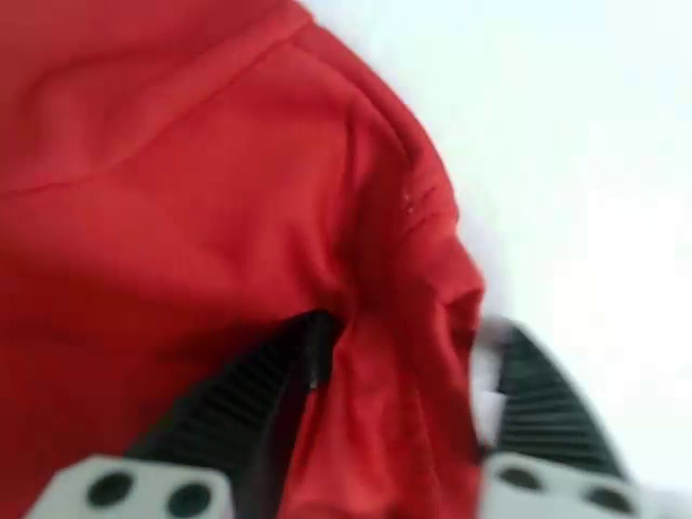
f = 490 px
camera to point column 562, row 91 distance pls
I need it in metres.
approximately 0.129m

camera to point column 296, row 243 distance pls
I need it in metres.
approximately 0.127m

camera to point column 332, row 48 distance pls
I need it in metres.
approximately 0.122m

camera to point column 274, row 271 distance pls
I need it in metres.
approximately 0.128m

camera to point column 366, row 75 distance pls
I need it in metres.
approximately 0.123m

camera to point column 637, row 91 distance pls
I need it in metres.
approximately 0.129m

